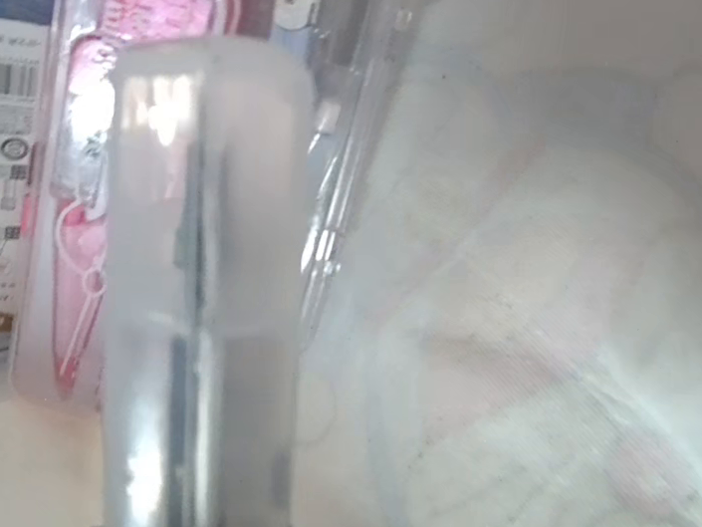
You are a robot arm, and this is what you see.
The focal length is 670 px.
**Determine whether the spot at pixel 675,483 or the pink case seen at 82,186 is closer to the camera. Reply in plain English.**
Between the spot at pixel 675,483 and the pink case seen at 82,186, the lens is nearest to the spot at pixel 675,483.

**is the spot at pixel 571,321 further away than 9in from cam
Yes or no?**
no

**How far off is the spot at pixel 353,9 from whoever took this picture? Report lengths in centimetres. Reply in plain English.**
The range from the camera to the spot at pixel 353,9 is 18.4cm.

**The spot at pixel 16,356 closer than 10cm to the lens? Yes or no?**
no

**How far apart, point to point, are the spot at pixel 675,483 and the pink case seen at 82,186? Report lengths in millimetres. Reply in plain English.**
The segment joining the spot at pixel 675,483 and the pink case seen at 82,186 has a length of 148mm.

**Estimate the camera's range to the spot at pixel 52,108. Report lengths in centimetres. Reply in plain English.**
The camera is separated from the spot at pixel 52,108 by 17.0cm.

